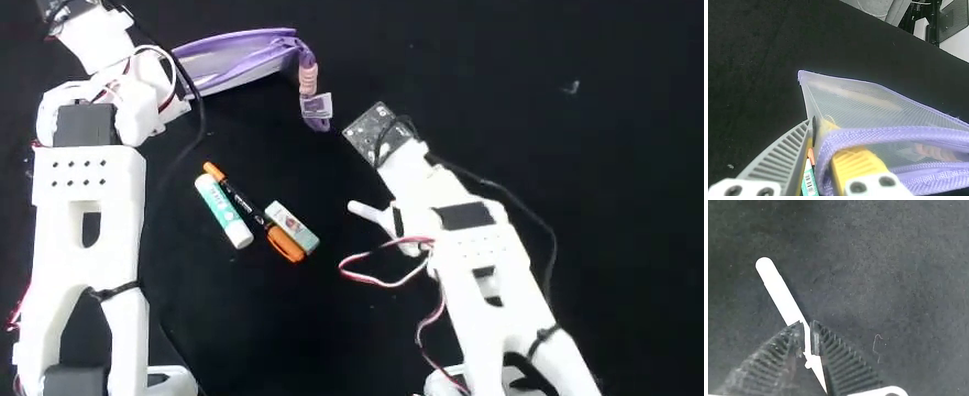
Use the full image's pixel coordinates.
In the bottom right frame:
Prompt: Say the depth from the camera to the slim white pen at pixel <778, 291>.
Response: 15.5 centimeters

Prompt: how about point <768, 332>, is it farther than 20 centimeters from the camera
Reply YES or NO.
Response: NO

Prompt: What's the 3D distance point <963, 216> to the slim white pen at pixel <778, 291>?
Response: 16.7 centimeters

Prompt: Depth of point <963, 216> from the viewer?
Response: 19.6 centimeters

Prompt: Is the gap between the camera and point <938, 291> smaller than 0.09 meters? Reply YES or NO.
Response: NO

